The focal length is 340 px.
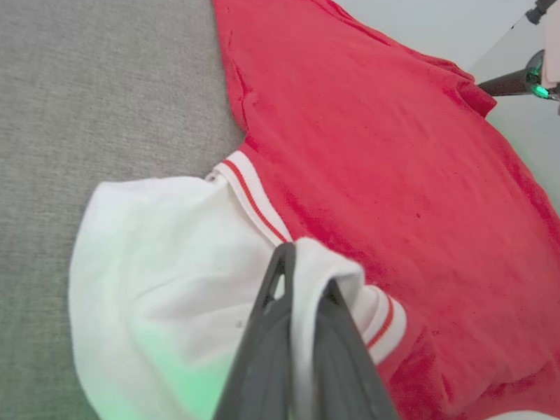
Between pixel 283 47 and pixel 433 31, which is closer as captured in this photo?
pixel 283 47

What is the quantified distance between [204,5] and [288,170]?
14.1cm

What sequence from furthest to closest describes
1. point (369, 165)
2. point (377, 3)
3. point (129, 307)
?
1. point (377, 3)
2. point (369, 165)
3. point (129, 307)

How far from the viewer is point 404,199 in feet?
0.74

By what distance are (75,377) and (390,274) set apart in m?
0.14

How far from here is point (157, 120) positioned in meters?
0.17

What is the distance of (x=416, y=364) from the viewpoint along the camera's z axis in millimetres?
159

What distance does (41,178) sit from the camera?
135mm

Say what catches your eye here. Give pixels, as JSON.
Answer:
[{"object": "striped trim band", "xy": [253, 197]}]

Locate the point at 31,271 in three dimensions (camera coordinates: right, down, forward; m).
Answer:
(-0.084, 0.021, 0.121)

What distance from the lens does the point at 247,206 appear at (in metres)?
0.16

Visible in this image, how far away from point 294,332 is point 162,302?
69 mm

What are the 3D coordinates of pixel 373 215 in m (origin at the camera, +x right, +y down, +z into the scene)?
(0.054, 0.003, 0.200)

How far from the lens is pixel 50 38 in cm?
16.7

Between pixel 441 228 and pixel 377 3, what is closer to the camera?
pixel 441 228

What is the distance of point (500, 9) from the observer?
1.941 ft

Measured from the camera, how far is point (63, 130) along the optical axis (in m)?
0.15

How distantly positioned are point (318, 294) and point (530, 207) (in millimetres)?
324
